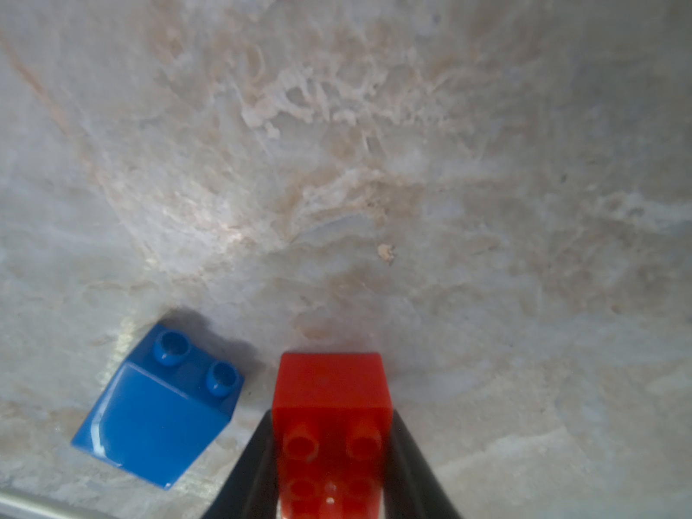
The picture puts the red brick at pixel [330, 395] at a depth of 7.8 cm.
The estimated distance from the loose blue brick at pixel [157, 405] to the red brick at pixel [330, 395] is 4.7 cm.
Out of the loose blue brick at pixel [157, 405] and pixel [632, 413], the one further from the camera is pixel [632, 413].
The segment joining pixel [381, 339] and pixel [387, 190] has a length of 4.3 cm.
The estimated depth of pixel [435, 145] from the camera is 7.0 cm.
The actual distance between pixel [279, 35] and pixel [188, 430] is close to 9.6 cm.
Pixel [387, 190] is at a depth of 7.4 cm.
